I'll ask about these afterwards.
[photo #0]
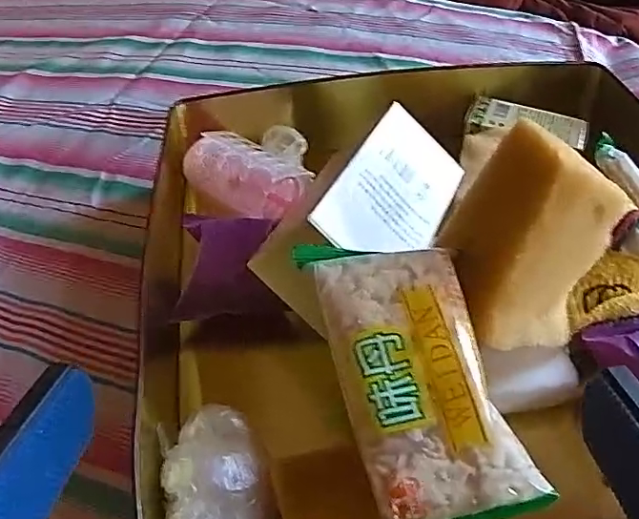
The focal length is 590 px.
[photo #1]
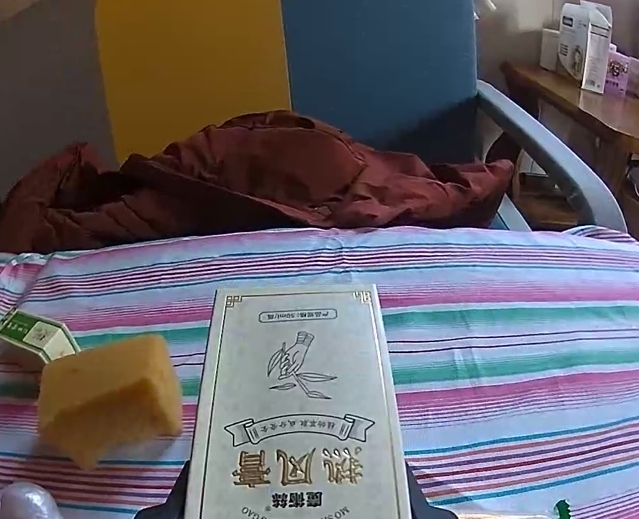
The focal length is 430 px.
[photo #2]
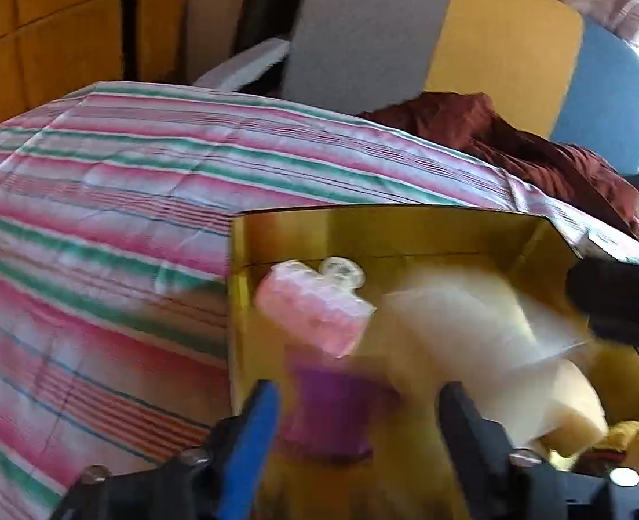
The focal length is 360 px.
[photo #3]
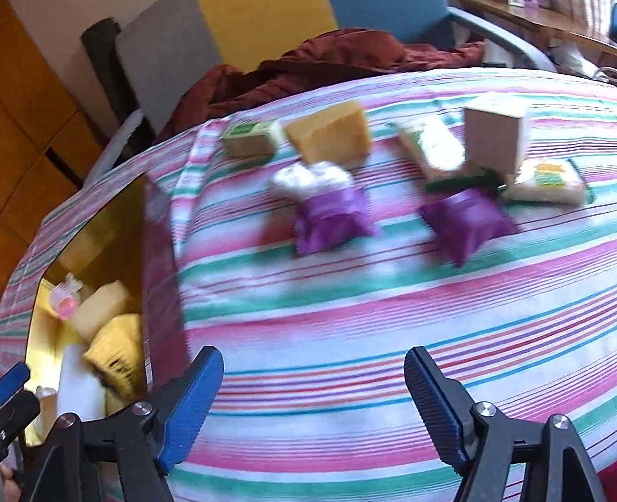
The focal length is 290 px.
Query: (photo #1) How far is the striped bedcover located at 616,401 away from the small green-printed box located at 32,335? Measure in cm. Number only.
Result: 41.2
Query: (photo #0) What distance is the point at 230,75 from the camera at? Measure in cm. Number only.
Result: 44.0
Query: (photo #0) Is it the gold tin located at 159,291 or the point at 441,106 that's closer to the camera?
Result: gold tin located at 159,291
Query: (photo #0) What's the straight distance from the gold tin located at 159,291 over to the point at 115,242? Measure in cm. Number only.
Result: 9.3
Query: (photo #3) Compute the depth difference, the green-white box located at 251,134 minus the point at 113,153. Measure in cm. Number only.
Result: -42.9
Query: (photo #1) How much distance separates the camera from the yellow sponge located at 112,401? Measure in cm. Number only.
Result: 18.9
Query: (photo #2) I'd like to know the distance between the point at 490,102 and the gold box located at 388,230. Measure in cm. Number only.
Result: 47.4
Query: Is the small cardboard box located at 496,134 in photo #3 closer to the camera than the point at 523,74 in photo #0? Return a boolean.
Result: true
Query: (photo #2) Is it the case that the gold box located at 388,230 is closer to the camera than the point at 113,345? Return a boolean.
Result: false
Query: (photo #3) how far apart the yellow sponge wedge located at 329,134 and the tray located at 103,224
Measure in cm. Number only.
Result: 32.5
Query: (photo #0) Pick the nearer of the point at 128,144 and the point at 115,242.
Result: point at 115,242
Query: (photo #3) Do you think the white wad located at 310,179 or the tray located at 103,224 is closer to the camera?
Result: white wad
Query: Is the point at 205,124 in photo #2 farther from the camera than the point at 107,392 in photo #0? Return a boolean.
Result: true
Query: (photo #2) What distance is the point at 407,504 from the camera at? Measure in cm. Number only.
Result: 16.1
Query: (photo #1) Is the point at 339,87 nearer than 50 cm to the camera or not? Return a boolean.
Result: false
